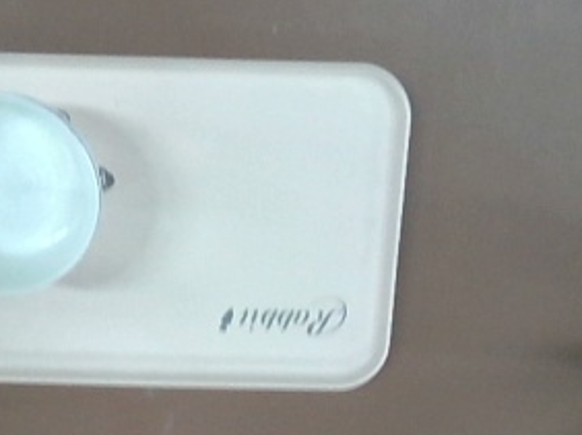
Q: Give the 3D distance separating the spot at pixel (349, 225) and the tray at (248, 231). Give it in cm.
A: 6.7
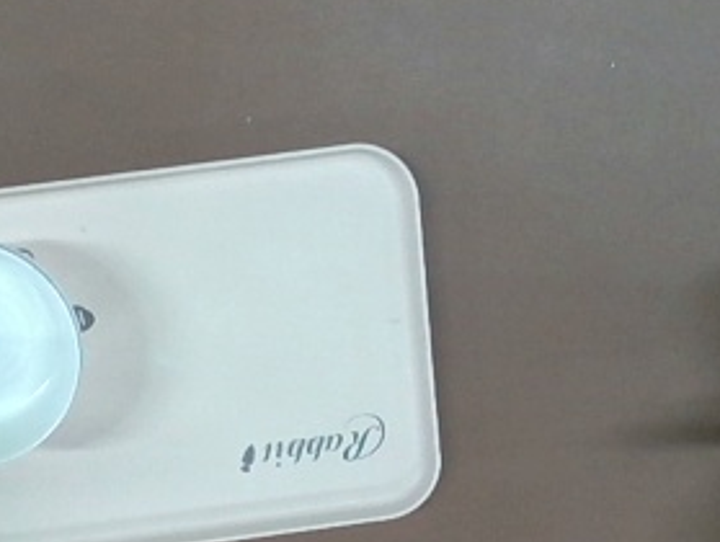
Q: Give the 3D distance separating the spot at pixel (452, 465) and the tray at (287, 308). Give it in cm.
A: 13.9
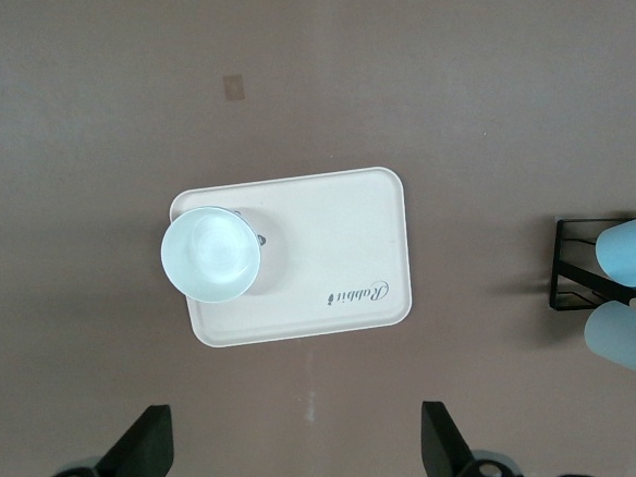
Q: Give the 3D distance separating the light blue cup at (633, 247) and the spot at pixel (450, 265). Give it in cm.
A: 21.0
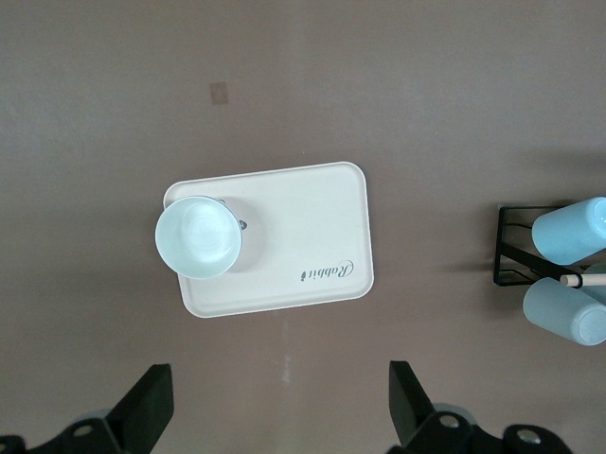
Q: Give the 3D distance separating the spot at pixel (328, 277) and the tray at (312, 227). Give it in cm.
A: 8.6
